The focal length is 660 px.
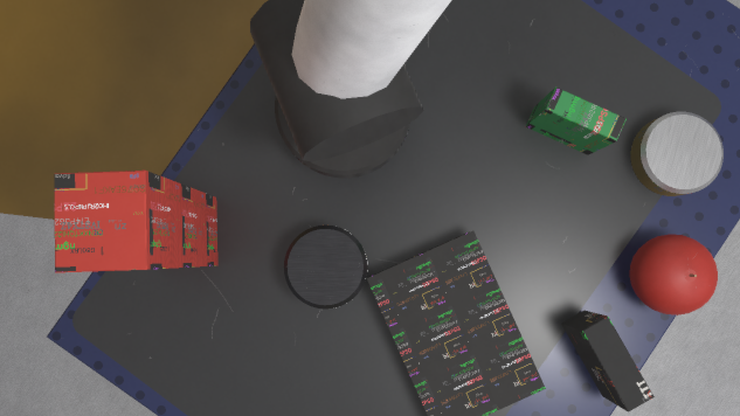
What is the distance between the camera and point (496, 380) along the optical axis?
665 mm

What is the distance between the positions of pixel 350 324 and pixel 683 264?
333mm

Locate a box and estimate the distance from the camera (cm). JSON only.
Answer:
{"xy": [575, 122], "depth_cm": 62.8}

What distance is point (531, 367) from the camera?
2.185 ft

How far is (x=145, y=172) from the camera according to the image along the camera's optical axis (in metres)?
0.487

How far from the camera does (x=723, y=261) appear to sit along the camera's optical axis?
1596 mm

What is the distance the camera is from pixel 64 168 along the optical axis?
1.145m

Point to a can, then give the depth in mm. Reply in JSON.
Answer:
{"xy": [325, 267], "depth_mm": 668}

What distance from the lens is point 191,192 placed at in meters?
0.609

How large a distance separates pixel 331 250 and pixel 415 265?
0.087 meters

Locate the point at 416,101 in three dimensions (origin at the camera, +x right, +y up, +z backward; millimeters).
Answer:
(37, 85, -527)

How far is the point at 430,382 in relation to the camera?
26.20 inches

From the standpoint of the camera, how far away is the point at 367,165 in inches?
26.61

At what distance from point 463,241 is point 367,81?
0.859 feet

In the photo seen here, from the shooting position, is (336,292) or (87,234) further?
(336,292)

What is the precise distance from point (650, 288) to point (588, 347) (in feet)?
0.276

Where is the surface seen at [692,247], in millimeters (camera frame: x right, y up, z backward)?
(311, -38, -639)
